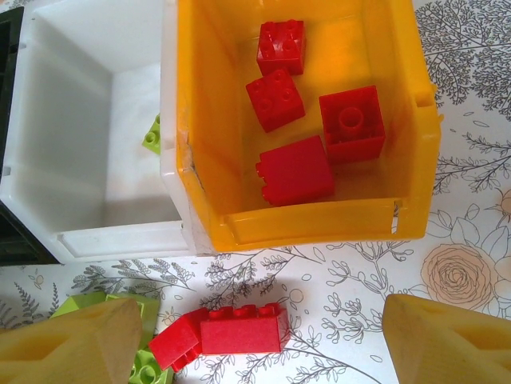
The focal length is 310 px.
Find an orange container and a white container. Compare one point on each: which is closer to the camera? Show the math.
Orange container: at (319, 224), depth ≈ 17.2 cm
White container: at (88, 232), depth ≈ 20.6 cm
Depths: 17.2 < 20.6
Closer to the camera: orange container
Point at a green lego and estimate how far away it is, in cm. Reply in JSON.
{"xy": [152, 134], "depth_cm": 23.4}
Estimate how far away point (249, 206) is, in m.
0.221
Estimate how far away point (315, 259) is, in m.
0.207
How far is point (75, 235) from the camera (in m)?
0.207
